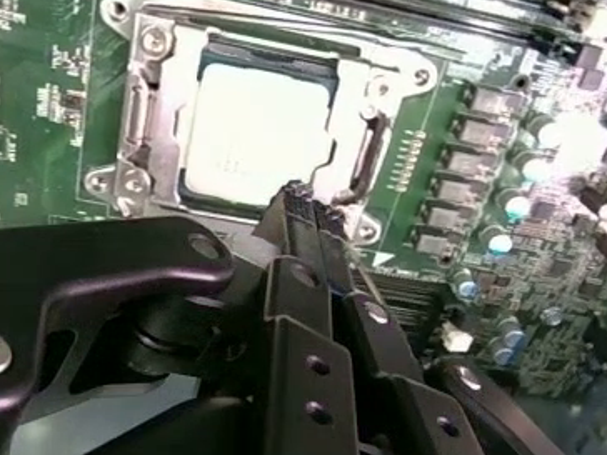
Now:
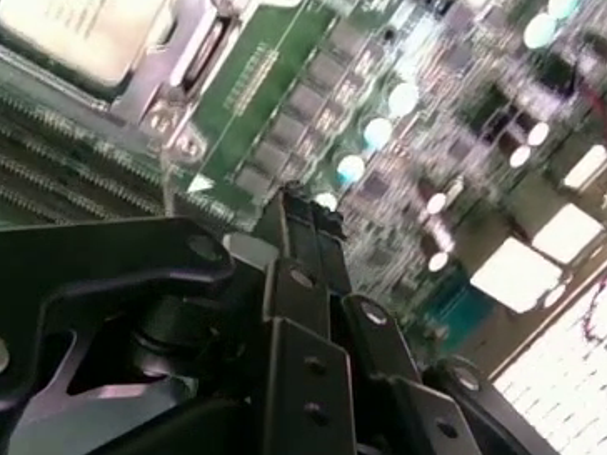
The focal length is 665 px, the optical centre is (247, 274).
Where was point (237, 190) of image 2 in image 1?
[417, 253]
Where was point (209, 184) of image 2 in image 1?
[390, 255]
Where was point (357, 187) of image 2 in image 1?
[525, 216]
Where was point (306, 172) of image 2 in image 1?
[474, 218]
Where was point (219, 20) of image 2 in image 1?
[369, 124]
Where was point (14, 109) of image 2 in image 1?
hidden
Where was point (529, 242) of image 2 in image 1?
out of view
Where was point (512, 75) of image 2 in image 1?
out of view
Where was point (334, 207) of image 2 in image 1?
[510, 241]
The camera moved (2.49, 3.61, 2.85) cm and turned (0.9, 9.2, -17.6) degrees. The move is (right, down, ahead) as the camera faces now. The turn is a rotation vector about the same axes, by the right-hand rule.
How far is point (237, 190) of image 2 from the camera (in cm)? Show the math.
Same point in image 1: (417, 253)
Lens distortion: small
Without the rotation = (417, 253) rotated by (-0.9, -9.2, 17.6) degrees = (305, 299)
Disparity in y = 299 − 190 = 109 px
Pixels from centre = 299 − 274 = 25 px
Depth = (focal length × move down − pixels from centre × move ahead) ÷ disparity = (665 × 3.61 − 25 × 2.85) ÷ 109 = (2400.65 − 71.25) ÷ 109 = 2329.4 ÷ 109 = 21.4 cm
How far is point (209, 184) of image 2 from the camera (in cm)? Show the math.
Same point in image 1: (390, 255)
Lens distortion: small
Without the rotation = (390, 255) rotated by (-0.9, -9.2, 17.6) degrees = (280, 293)
Disparity in y = 293 − 184 = 109 px
Pixels from centre = 293 − 274 = 19 px
Depth = (focal length × move down − pixels from centre × move ahead) ÷ disparity = (665 × 3.61 − 19 × 2.85) ÷ 109 = (2400.65 − 54.15) ÷ 109 = 2346.5 ÷ 109 = 21.5 cm
